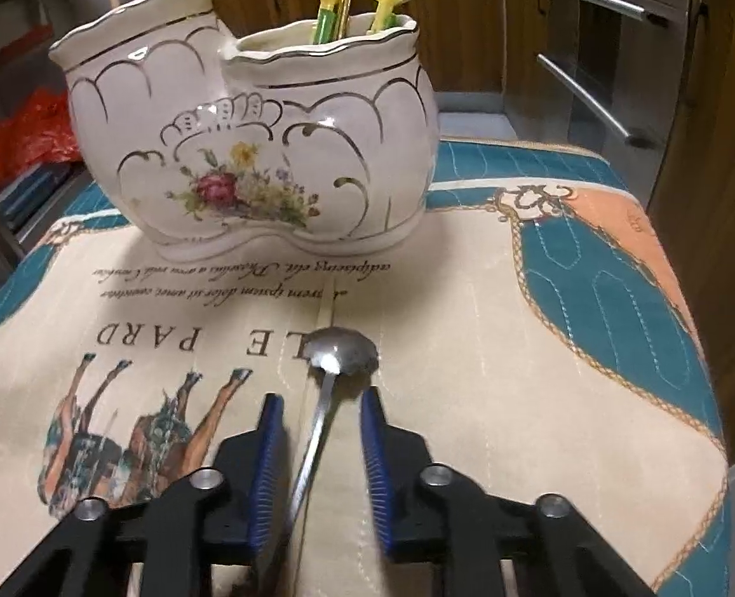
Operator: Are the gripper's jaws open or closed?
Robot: Open
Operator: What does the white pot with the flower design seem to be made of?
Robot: It seems to be made of glazed ceramic.
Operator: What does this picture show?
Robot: A black gripper reaches over a patterned cloth toward a metal spoon, with a white floral double pot standing behind it.
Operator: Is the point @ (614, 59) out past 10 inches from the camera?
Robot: Yes.
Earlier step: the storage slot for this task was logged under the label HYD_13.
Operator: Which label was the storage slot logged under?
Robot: The storage slot was logged under HYD_13.
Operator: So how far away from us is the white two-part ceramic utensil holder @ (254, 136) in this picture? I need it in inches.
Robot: By my estimate, the white two-part ceramic utensil holder @ (254, 136) is 5.3 inches from the camera.
